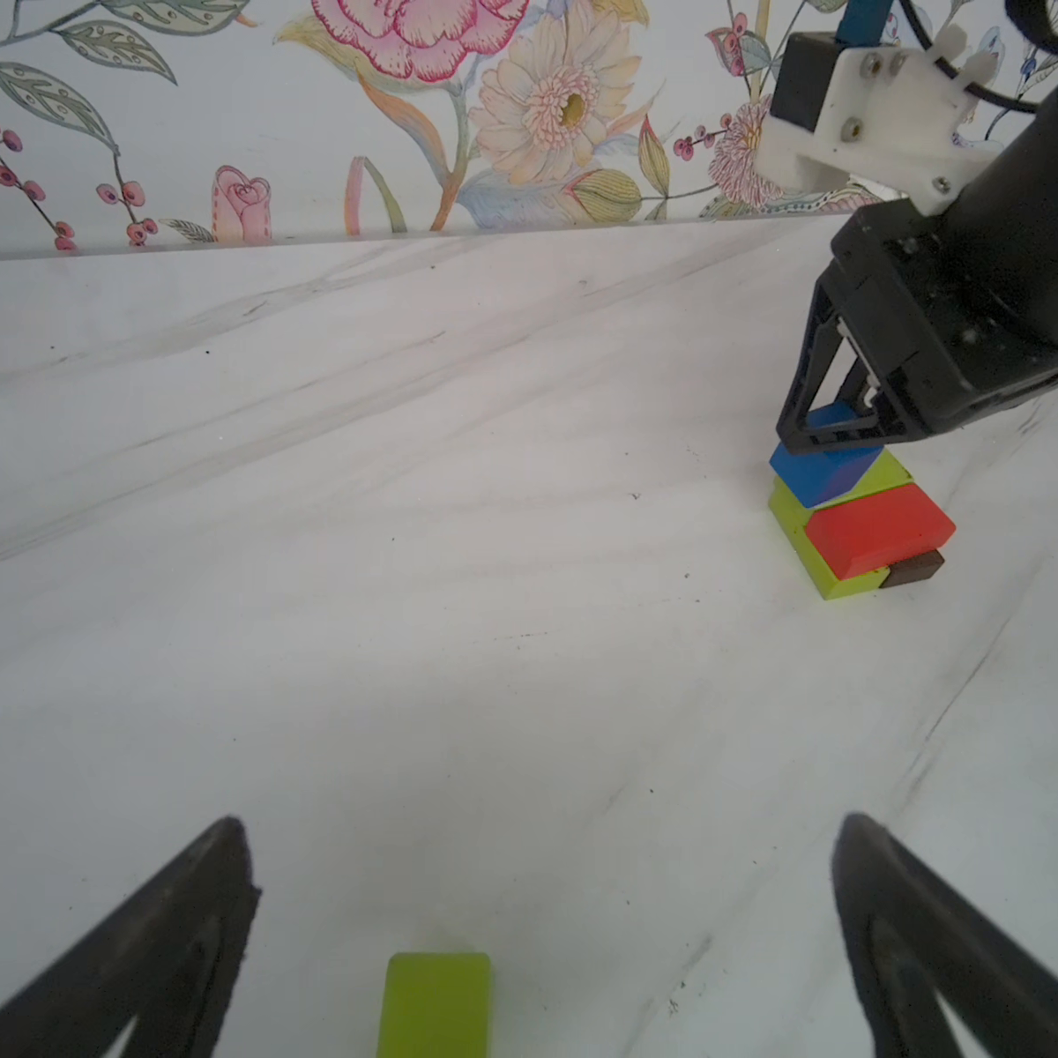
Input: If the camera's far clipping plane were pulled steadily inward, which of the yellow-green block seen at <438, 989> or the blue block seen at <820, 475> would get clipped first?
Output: the blue block
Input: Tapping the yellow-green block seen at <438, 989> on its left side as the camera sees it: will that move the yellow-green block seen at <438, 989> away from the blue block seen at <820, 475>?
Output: no
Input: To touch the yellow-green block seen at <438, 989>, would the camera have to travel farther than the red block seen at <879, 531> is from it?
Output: no
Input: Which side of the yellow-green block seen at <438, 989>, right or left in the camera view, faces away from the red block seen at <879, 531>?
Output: left
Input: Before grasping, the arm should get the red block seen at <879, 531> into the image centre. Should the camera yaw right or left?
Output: right
